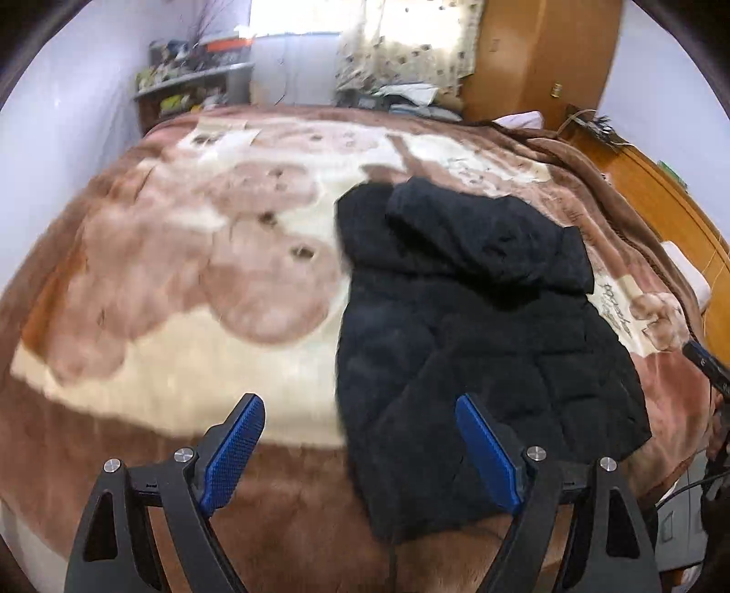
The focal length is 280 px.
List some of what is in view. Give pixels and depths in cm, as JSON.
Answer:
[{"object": "black quilted jacket", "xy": [480, 319], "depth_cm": 34.3}]

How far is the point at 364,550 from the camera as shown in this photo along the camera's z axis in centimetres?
18.0

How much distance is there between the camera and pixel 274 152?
0.628 m

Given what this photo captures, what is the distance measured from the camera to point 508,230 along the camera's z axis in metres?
0.384

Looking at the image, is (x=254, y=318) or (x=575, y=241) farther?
(x=575, y=241)

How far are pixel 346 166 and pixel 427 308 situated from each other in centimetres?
45.5

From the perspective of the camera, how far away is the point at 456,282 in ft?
1.225

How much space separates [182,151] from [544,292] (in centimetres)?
96.2

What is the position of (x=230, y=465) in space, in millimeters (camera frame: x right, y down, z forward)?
(-41, 46, 73)

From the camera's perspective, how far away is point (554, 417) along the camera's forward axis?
0.263 meters

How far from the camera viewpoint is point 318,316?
35.1 centimetres

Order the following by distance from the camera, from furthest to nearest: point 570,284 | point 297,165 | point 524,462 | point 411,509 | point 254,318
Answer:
1. point 297,165
2. point 570,284
3. point 254,318
4. point 411,509
5. point 524,462

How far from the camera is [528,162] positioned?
2.666ft

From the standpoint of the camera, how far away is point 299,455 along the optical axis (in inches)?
9.81

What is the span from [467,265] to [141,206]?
61.8 centimetres

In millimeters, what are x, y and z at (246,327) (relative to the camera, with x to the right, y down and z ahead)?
(-140, 12, 324)

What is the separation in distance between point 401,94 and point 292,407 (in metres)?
1.856

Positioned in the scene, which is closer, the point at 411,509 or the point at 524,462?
the point at 524,462
